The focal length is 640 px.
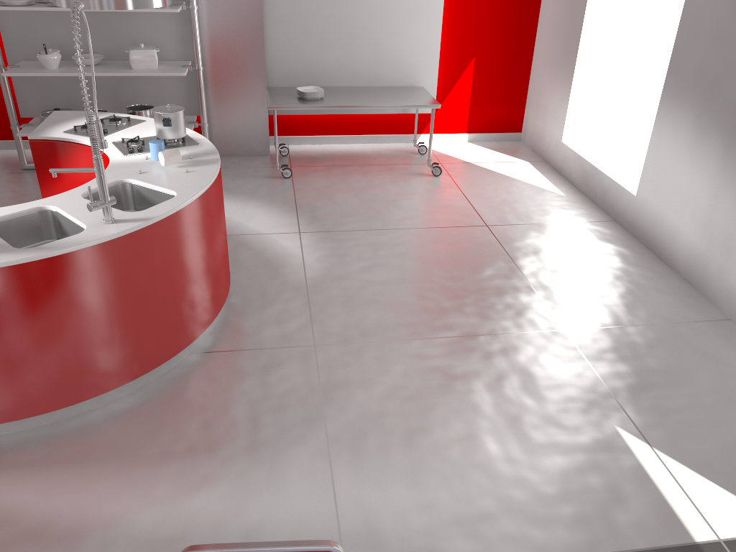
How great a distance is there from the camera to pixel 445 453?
9.54ft

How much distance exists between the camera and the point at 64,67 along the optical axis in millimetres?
5533

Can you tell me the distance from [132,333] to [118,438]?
1.61ft

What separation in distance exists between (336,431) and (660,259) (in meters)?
2.97

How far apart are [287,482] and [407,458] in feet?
1.80

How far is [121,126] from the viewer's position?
4.18 meters

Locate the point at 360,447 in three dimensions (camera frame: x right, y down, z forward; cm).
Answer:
(-3, 79, 293)

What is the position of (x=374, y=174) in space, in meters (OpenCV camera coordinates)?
(0.07, -0.97, 6.09)

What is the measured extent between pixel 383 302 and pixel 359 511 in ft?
5.39

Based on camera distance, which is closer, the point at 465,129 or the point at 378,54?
the point at 378,54

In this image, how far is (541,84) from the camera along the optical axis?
21.5ft

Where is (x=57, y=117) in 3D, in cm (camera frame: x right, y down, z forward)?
(-211, -108, 434)

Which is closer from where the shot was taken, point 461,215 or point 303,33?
point 461,215

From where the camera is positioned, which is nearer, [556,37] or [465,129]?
[556,37]

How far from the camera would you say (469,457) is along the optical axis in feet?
9.49

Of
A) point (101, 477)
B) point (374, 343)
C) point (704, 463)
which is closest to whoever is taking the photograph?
point (101, 477)

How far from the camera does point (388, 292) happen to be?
4.15 m

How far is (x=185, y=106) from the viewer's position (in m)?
6.16

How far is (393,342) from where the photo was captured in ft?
12.0

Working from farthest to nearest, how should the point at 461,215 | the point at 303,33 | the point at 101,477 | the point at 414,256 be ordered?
the point at 303,33
the point at 461,215
the point at 414,256
the point at 101,477

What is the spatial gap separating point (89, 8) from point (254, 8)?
260cm

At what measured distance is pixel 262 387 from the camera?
3.28 meters

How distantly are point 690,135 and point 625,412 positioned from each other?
2150mm
